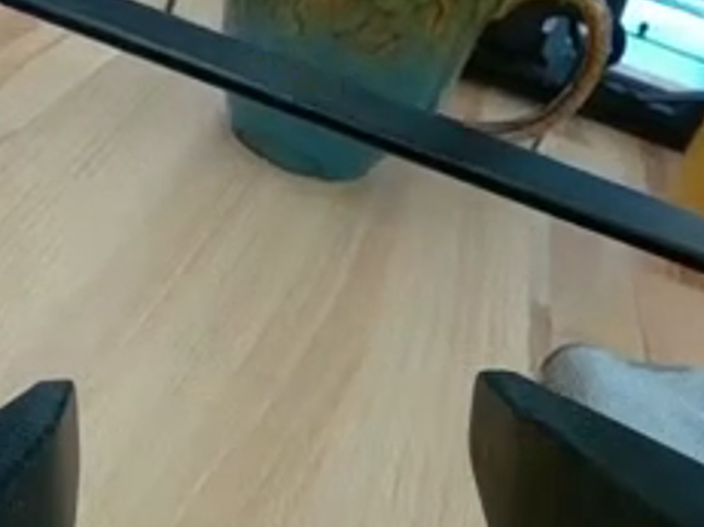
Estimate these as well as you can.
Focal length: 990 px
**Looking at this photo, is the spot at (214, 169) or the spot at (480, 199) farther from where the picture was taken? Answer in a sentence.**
Out of the spot at (214, 169) and the spot at (480, 199), the one further from the camera is the spot at (480, 199).

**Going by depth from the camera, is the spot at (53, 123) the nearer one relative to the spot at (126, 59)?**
Yes.

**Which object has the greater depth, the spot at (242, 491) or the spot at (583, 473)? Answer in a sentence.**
Of the spot at (242, 491) and the spot at (583, 473), the more distant from the viewpoint is the spot at (242, 491).

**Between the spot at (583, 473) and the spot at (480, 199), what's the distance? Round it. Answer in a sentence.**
The 3D distance between the spot at (583, 473) and the spot at (480, 199) comes to 46 cm.

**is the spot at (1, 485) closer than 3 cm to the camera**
No.

